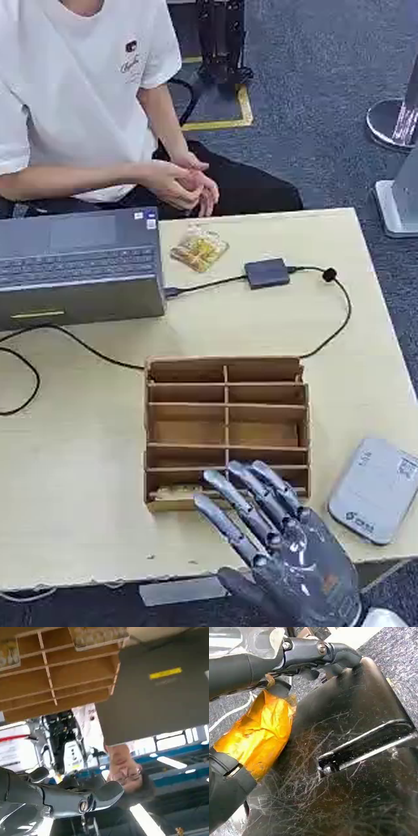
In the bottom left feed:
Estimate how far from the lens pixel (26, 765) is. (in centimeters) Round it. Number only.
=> 688
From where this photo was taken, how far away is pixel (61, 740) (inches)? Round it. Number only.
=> 89
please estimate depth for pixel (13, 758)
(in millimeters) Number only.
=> 6814
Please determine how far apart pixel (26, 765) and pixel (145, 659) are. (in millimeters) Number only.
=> 7200
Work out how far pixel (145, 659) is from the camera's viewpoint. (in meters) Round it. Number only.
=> 0.49
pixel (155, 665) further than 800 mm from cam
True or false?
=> False
